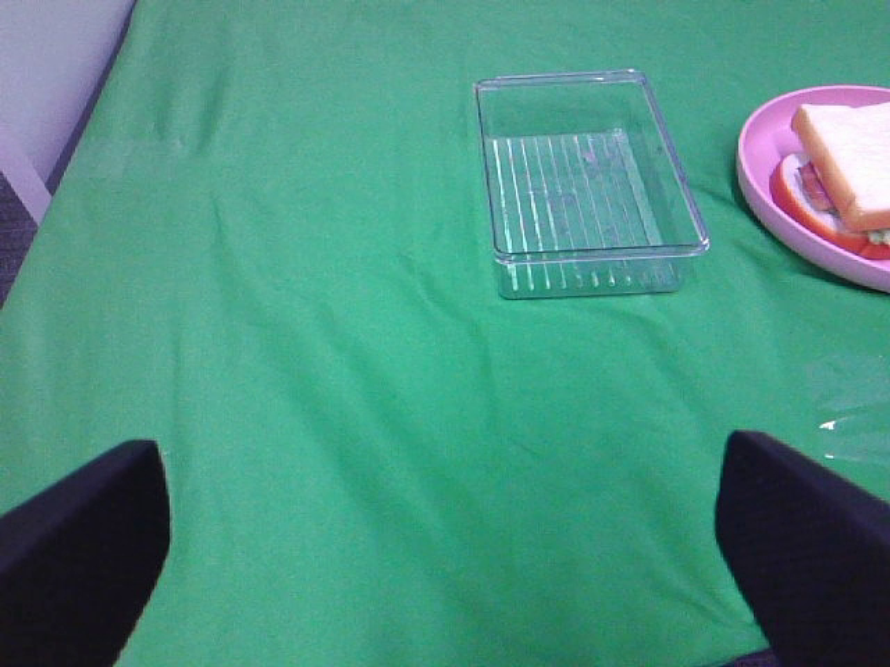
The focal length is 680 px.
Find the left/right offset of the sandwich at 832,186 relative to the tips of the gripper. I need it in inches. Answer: Maybe 10.6 in to the right.
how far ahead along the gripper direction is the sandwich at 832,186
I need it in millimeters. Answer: 360 mm.
